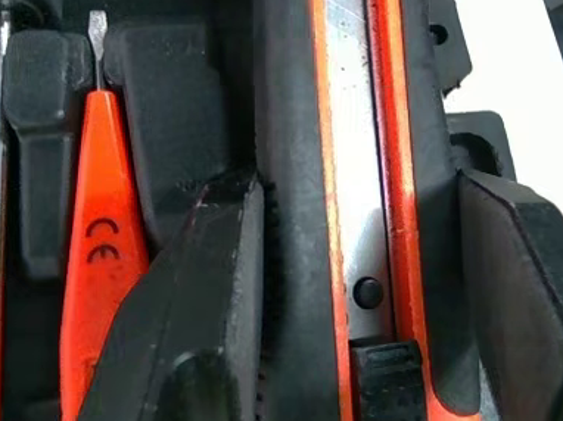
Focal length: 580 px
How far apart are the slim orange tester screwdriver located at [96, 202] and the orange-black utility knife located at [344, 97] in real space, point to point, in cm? ~5.1 centimeters
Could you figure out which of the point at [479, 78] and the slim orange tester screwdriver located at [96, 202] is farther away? the point at [479, 78]
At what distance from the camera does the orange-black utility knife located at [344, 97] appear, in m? ~0.112 meters
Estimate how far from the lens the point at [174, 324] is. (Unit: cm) ~6.6 centimeters
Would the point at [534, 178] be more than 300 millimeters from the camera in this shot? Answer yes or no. no
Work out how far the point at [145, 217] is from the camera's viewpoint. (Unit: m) ~0.108 meters
